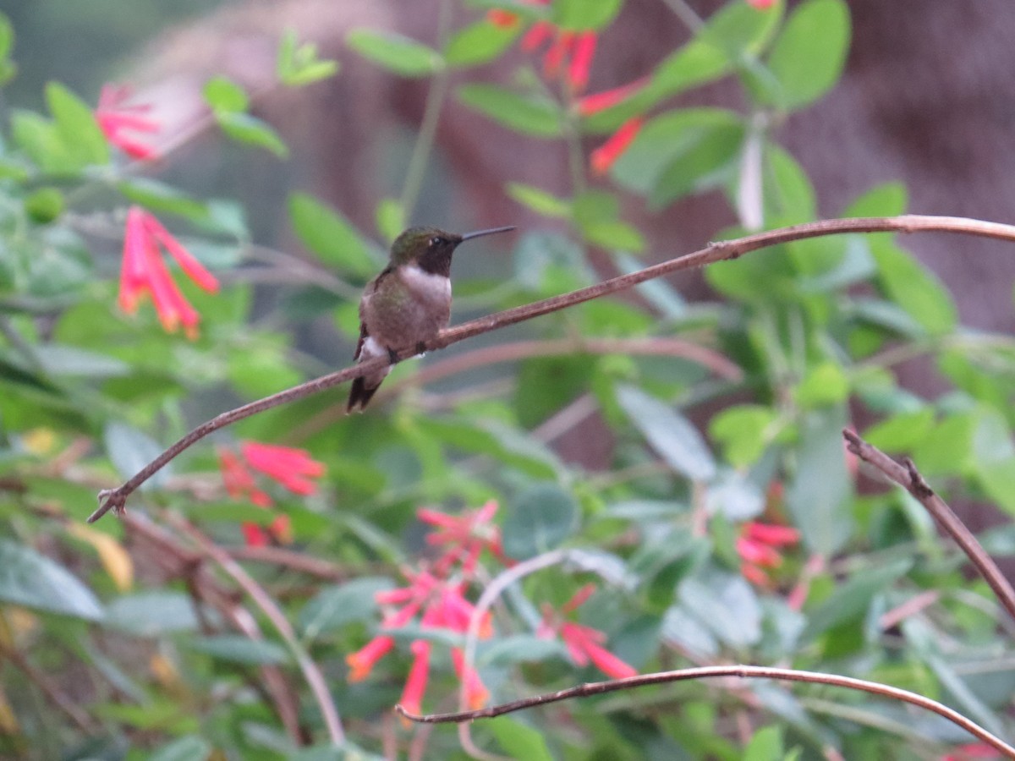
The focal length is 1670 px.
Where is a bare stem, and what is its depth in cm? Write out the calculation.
Pixel: (279, 626)
Edges: (182, 518), (344, 740)
Span in the image = sqrt((344 - 182)^2 + (740 - 518)^2) = 275 px
True span ≈ 8.5 cm
Depth = focal length * true span / span in the image = 1670 * 8.5 / 275 = 51.6 cm
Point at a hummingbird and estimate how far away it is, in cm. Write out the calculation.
Pixel: (407, 300)
Edges: (346, 412), (446, 233)
Span in the image = sqrt((446 - 346)^2 + (412 - 233)^2) = 205 px
True span ≈ 6.2 cm
Depth = focal length * true span / span in the image = 1670 * 6.2 / 205 = 50.5 cm
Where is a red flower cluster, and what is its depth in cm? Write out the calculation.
Pixel: (433, 615)
Edges: (409, 710), (435, 575)
Span in the image = sqrt((435 - 409)^2 + (710 - 575)^2) = 137 px
True span ≈ 4.2 cm
Depth = focal length * true span / span in the image = 1670 * 4.2 / 137 = 51.2 cm
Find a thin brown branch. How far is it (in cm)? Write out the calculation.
Pixel: (537, 351)
Edges: (290, 436), (735, 364)
Span in the image = sqrt((735 - 290)^2 + (436 - 364)^2) = 451 px
True span ≈ 17.8 cm
Depth = focal length * true span / span in the image = 1670 * 17.8 / 451 = 65.9 cm
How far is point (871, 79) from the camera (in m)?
0.885
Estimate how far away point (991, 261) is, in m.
0.838
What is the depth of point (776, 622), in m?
0.541
